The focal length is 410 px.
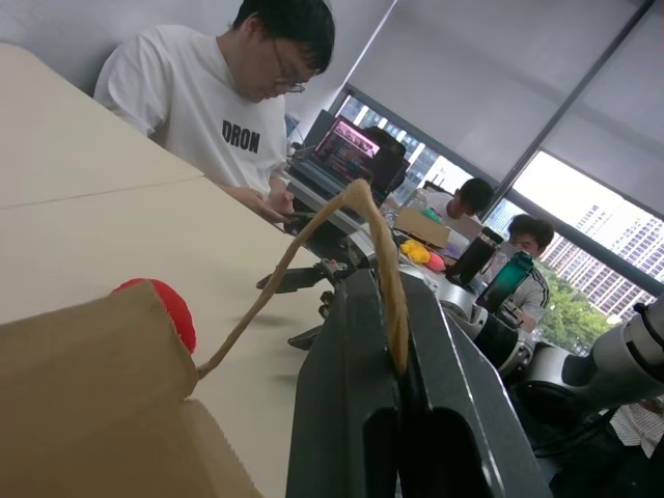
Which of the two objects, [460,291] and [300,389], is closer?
[300,389]

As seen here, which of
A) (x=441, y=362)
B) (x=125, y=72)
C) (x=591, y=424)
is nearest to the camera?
(x=441, y=362)

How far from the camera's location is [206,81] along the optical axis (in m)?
1.017

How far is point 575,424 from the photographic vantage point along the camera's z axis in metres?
0.400

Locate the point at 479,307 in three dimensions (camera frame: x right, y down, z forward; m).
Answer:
(0.162, 0.060, 0.435)

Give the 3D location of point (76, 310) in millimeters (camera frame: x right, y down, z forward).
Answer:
(-55, 13, 89)

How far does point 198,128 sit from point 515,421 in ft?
3.500

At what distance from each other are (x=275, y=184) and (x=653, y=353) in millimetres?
1018

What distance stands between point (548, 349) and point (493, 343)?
0.066 metres

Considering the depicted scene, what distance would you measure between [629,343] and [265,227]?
1.735 feet

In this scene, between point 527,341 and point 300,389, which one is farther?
point 527,341

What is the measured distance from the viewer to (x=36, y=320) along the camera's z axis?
81mm

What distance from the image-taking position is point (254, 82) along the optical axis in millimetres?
1028

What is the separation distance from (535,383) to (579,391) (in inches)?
1.55

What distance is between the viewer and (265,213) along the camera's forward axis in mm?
984

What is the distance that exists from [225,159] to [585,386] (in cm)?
92.6

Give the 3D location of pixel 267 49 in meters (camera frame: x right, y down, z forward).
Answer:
(-0.143, -0.476, 0.955)

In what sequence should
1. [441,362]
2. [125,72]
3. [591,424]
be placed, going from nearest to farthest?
[441,362] → [591,424] → [125,72]

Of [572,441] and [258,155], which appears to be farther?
[258,155]

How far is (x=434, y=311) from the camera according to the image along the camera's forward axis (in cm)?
7.2

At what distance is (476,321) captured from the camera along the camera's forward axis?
42.0cm

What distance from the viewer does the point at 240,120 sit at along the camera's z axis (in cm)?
108.1

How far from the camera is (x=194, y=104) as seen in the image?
3.304ft
